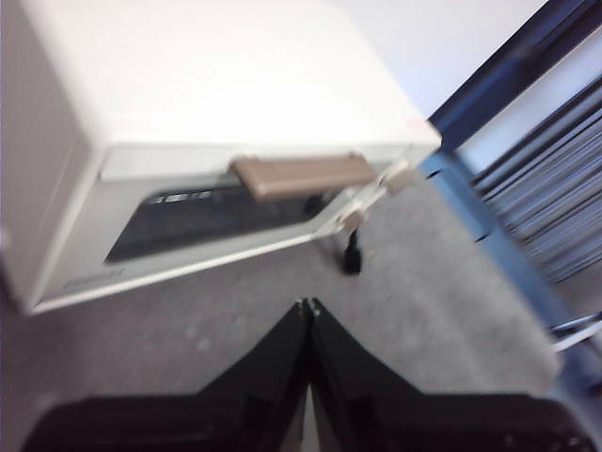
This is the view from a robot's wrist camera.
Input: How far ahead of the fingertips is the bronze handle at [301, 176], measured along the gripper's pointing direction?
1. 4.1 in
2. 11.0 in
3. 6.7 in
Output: 3
